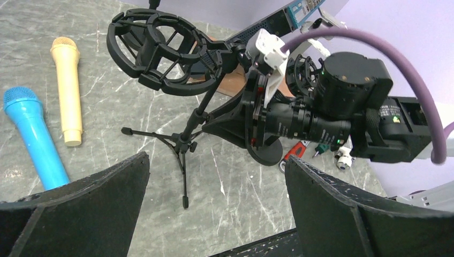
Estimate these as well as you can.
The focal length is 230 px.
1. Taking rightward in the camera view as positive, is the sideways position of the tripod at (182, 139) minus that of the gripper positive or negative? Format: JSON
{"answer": "negative"}
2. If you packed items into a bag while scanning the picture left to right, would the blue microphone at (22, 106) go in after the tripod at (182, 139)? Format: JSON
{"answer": "no"}
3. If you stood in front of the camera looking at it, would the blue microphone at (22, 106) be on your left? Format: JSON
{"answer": "no"}
